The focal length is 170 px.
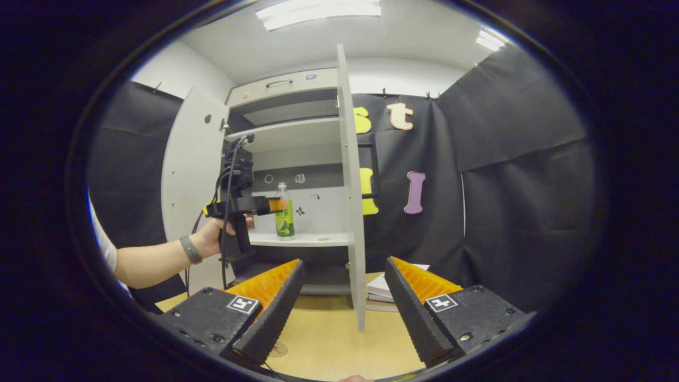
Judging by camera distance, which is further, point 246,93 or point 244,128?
point 244,128

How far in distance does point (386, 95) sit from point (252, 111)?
942 millimetres

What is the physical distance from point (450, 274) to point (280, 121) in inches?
60.61

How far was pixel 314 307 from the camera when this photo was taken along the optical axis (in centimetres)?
57.5

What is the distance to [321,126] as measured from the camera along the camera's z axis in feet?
1.813

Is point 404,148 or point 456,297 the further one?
point 404,148

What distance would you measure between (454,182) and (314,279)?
1013 mm

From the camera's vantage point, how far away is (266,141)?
65.7 centimetres

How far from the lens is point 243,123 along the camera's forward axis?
64.9 cm

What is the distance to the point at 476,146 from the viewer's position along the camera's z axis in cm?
72.1

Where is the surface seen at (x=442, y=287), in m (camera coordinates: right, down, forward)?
(0.066, 0.069, 0.081)

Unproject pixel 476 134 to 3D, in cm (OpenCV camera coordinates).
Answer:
(78.6, -39.9, 69.7)

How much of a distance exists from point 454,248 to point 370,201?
71.0cm

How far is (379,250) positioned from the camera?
1.002m

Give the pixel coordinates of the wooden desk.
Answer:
(329,339)

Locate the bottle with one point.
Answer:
(284, 212)

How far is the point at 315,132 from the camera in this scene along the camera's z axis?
60.8 cm

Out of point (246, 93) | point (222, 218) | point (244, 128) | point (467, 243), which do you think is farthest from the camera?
point (467, 243)

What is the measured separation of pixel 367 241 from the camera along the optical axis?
996mm
